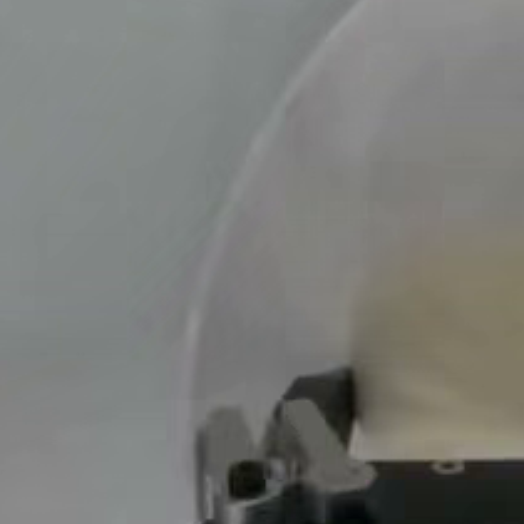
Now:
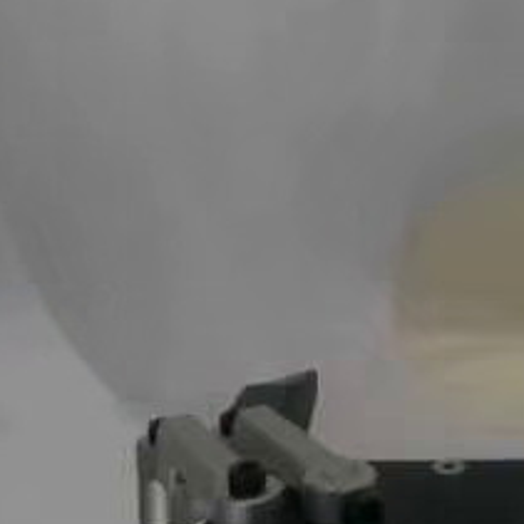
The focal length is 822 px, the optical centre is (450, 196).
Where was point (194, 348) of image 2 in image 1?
out of view
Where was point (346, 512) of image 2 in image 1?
on the gripper
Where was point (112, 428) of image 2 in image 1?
out of view
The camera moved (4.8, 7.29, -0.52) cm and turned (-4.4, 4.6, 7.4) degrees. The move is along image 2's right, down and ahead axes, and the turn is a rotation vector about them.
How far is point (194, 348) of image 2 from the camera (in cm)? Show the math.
In image 1: out of view, so can't triangulate
Depth ≈ 25.2 cm
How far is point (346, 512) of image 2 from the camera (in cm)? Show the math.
In image 1: it moves with the camera, so can't triangulate
Depth ≈ 14.7 cm
